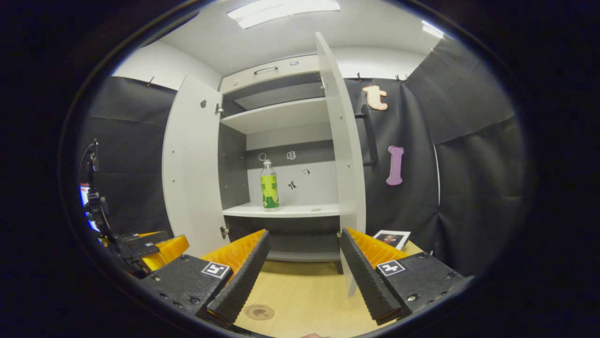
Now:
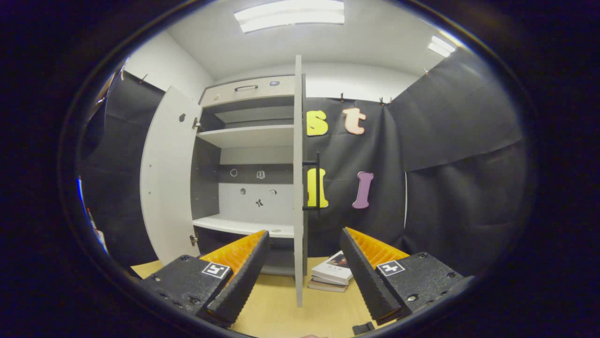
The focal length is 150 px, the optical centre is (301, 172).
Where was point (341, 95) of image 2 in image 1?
[357, 74]
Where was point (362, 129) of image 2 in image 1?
[385, 105]
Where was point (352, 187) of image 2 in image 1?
[385, 163]
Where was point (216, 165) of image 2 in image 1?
[242, 152]
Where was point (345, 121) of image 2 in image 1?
[367, 98]
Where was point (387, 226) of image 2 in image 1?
[422, 203]
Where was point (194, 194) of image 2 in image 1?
[223, 181]
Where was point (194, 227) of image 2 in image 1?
[224, 217]
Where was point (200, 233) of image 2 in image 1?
[232, 223]
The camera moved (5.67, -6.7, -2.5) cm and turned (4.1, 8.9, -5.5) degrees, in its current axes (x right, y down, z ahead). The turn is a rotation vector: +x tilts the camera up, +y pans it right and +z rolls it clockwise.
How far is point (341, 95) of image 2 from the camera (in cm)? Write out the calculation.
In image 1: (357, 74)
Lens distortion: too large to triangulate
Depth by eye: about 110.8 cm
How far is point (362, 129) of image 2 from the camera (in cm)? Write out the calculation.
In image 1: (385, 105)
Lens distortion: too large to triangulate
Depth by eye: about 99.8 cm
